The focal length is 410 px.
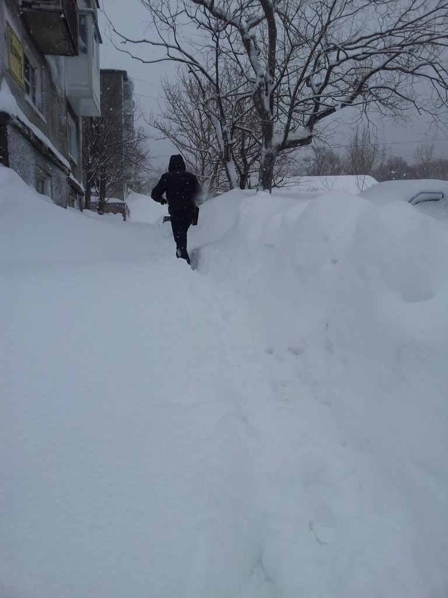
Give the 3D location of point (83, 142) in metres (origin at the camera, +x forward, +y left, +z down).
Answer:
(21.44, 7.34, -8.13)

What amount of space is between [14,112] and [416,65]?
8.38m

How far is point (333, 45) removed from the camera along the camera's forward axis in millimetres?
8352

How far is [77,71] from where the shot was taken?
563 inches

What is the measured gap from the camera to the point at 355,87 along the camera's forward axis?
30.9 ft

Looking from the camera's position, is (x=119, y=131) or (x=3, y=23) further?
(x=119, y=131)

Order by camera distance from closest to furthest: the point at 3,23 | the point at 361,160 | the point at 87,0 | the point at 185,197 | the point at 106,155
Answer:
the point at 185,197 < the point at 3,23 < the point at 87,0 < the point at 106,155 < the point at 361,160

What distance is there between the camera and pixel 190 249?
23.3 ft

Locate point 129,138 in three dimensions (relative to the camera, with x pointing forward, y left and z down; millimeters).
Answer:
(23781, 5479, -9289)

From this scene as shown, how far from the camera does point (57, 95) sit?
42.0 feet

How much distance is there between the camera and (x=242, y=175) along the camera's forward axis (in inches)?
508

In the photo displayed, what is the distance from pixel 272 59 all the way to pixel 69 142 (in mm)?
9916

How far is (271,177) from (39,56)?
6827 mm

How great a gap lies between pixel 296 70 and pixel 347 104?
1.53 meters

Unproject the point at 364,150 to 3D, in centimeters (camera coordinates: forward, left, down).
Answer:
(3047, -1039, -1099)

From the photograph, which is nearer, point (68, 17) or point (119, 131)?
point (68, 17)

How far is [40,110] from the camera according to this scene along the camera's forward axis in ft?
35.6

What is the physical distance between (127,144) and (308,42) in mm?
16727

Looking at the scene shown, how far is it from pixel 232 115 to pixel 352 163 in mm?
24479

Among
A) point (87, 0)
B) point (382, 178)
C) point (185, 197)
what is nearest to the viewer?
point (185, 197)

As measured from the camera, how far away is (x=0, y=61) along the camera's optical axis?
7.55m

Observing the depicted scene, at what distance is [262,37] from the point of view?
9695mm

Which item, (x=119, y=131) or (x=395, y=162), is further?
(x=395, y=162)
